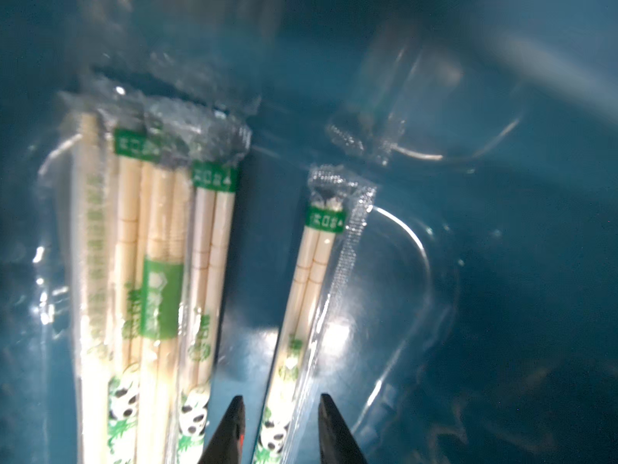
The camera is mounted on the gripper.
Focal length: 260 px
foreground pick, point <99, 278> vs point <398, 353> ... point <99, 278>
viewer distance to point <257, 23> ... 6.6 cm
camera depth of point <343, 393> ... 11.0 cm
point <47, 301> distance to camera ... 8.6 cm
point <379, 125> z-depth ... 7.8 cm
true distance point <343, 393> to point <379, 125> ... 9.8 cm
